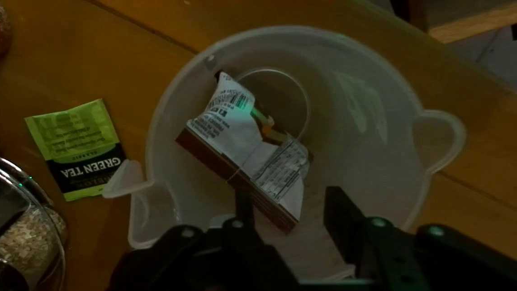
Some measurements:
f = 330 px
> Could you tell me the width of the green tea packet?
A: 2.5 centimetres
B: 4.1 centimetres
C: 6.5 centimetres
C
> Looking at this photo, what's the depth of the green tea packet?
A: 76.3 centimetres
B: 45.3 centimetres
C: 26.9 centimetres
C
